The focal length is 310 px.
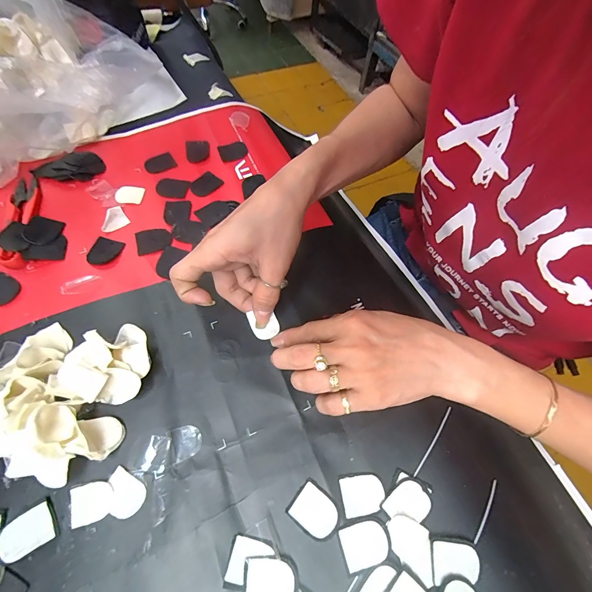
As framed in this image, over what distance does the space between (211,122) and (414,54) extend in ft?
0.815

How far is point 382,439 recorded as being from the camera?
0.793 ft

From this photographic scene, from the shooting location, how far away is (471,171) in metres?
0.236

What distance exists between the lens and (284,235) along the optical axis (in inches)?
9.26

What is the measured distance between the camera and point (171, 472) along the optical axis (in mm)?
225

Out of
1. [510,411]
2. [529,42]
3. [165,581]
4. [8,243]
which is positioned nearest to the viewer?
[529,42]

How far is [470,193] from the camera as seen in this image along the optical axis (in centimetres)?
24.5

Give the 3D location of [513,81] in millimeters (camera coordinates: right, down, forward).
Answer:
(134, -132, 192)

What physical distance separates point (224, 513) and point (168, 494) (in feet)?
0.135

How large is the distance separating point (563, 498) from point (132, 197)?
510 millimetres

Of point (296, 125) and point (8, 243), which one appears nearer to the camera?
point (8, 243)

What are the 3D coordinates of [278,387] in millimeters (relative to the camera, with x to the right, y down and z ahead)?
(-14, 76, 257)

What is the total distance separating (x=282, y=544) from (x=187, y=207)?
310 mm

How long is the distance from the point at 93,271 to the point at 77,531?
0.668ft

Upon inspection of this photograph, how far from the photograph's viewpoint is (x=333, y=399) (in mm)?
221

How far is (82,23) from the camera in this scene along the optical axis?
37.1cm

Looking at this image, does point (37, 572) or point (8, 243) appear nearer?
point (37, 572)

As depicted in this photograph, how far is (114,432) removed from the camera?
0.228 meters

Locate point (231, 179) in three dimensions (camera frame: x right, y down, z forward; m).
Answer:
(-0.073, -0.133, 0.354)

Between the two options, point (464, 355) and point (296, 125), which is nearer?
point (464, 355)

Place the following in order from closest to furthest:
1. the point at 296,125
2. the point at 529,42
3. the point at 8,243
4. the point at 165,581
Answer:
1. the point at 529,42
2. the point at 165,581
3. the point at 8,243
4. the point at 296,125

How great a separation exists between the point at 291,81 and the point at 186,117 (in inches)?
65.42

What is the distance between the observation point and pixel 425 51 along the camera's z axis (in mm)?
258
